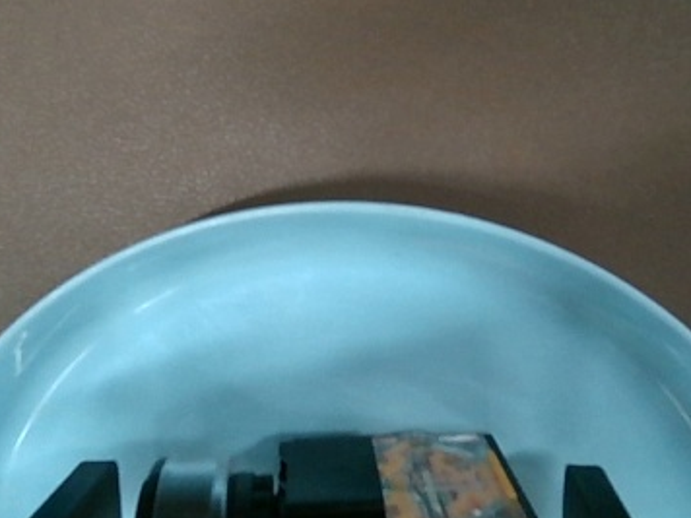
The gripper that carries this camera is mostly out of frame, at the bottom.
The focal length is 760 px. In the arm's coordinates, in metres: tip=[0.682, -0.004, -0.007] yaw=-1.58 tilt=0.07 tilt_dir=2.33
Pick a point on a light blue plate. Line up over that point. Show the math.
Light blue plate: pixel (297, 319)
Spot straight below the gripper: (341, 506)
Offset right in the image ≈ -0.005 m
Offset up in the image ≈ 0.046 m
Image right, in the arm's axes = (cos(yaw), sin(yaw)) = (cos(-1.58), sin(-1.58)) = (-0.009, -1.000)
Image up, in the arm's axes = (-sin(yaw), cos(yaw)) = (1.000, -0.009)
Move = offset right × image right + offset up × image up = -0.005 × (-0.009, -1.000) + 0.046 × (1.000, -0.009) = (0.046, 0.005) m
Goal = tip + move = (0.682, -0.004) + (0.046, 0.005) = (0.728, 0.001) m
Length of the move = √(0.046² + 0.005²) = 0.046 m
Already lined up (within 0.02 m)? 0.046 ≥ 0.02, so no
